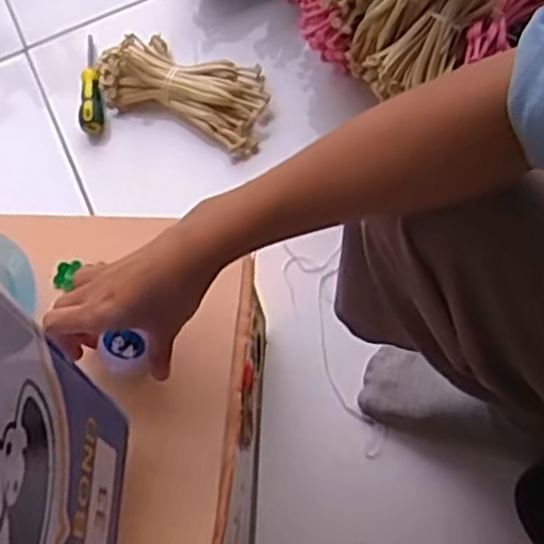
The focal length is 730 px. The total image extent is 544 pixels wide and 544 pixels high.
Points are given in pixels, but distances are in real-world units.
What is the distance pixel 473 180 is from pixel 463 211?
20 mm

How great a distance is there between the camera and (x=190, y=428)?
1.713 ft

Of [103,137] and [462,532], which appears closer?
[462,532]

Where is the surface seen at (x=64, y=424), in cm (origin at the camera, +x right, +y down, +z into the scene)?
(-9.9, 7.1, 37.4)

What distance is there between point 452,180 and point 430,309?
0.095 metres

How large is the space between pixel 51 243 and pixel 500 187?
33.8 cm

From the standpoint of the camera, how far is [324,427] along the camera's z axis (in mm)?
738

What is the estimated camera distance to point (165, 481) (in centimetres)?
51.0

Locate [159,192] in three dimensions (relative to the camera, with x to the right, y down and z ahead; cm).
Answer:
(-13.8, -10.0, 90.1)

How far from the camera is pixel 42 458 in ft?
1.146

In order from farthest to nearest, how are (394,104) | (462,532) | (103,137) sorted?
(103,137) > (462,532) > (394,104)

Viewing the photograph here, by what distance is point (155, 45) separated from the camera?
2.946 ft

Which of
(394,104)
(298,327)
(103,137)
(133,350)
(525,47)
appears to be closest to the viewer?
(525,47)

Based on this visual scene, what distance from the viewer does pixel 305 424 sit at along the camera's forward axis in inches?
29.14

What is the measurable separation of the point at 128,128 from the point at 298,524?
19.13 inches

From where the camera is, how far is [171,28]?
3.391 feet

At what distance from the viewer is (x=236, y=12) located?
99.7 centimetres

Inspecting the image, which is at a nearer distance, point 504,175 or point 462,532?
point 504,175

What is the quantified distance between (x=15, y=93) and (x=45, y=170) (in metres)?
0.122

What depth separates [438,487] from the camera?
713 millimetres

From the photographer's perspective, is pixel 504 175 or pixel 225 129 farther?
pixel 225 129

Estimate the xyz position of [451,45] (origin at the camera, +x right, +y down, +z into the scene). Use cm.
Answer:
(19.4, -24.3, 75.2)

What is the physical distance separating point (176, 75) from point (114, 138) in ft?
0.361
